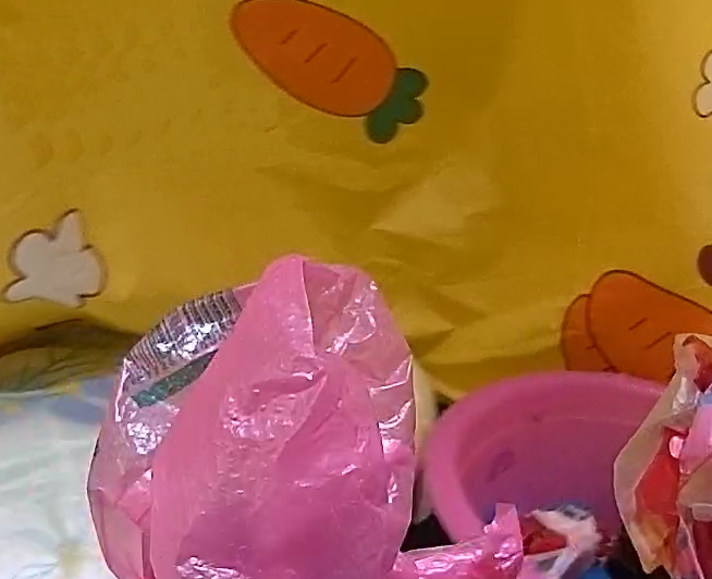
Relative to the camera, the spot at column 467, row 79 is deeper than the crumpled pink plastic bag at column 271, row 468 by 46.2 centimeters.
The straight-line distance between the yellow carrot-print cloth at column 271, row 34 and the spot at column 278, row 65 is 2.5 centimeters.
In this photo, of the yellow carrot-print cloth at column 271, row 34 and the pink bin at column 544, row 447, the one closer to the camera is the pink bin.
The camera sees the spot at column 278, row 65 at a depth of 47.1 centimeters.
